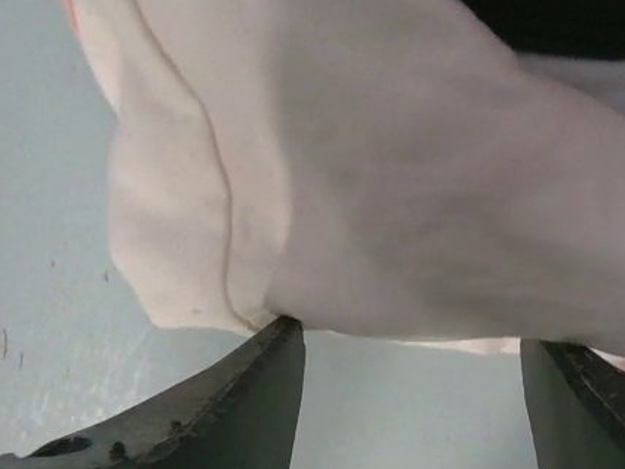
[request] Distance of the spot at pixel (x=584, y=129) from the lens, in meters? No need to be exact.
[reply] Close to 0.10 meters.
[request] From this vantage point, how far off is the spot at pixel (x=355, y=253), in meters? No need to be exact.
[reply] 0.12 meters, roughly.
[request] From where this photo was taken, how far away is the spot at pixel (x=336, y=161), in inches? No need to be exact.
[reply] 4 inches.
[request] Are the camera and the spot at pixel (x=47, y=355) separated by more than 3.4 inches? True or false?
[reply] true
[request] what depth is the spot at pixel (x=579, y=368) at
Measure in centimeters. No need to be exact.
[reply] Its depth is about 10 centimeters.
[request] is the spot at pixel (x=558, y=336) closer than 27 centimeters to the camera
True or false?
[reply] true
